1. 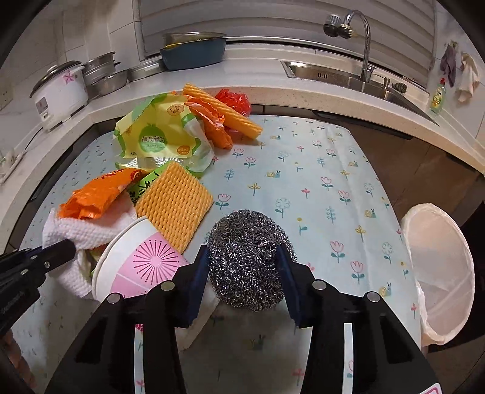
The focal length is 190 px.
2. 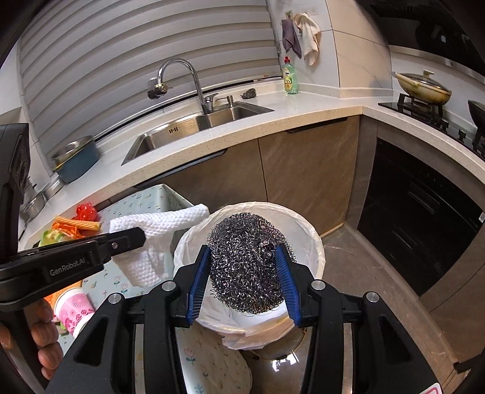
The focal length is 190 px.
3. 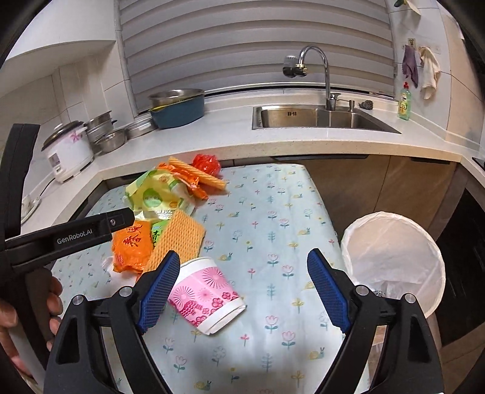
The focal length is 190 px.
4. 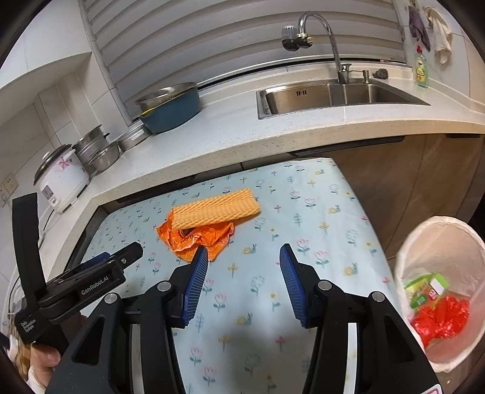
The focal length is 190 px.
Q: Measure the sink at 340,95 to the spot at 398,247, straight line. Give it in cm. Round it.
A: 73 centimetres
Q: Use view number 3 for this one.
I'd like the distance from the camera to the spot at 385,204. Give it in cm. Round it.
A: 58 centimetres
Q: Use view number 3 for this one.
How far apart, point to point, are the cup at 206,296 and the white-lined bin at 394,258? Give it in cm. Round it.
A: 44 centimetres
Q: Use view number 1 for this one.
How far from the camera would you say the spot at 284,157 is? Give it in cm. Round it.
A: 26 centimetres
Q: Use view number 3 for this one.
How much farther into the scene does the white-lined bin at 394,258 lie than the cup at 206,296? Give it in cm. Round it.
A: 14 centimetres
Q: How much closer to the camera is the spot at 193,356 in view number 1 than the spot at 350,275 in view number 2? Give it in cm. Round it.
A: 75 centimetres
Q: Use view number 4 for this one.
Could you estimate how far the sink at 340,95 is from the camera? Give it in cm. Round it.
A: 64 centimetres
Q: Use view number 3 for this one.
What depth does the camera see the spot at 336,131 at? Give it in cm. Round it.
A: 49 centimetres
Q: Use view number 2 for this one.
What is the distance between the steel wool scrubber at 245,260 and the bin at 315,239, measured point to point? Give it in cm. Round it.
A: 20 centimetres
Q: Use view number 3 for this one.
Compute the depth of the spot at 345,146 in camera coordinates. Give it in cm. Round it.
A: 44 centimetres
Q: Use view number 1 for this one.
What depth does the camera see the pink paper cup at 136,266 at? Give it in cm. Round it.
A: 12 centimetres
